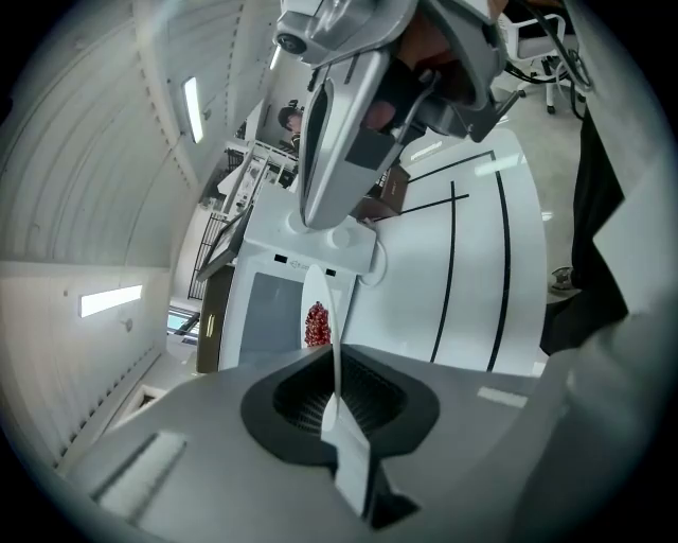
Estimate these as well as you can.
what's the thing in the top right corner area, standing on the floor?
a white office chair

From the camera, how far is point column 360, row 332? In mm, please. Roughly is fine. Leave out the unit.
328

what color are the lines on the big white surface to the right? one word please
black

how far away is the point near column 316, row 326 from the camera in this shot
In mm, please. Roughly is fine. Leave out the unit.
142

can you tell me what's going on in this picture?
a fisheye view of a bright white room with robot equipment, a thin white item near the gripper, a cluster of small red pieces, and a white surface with black lines on it.

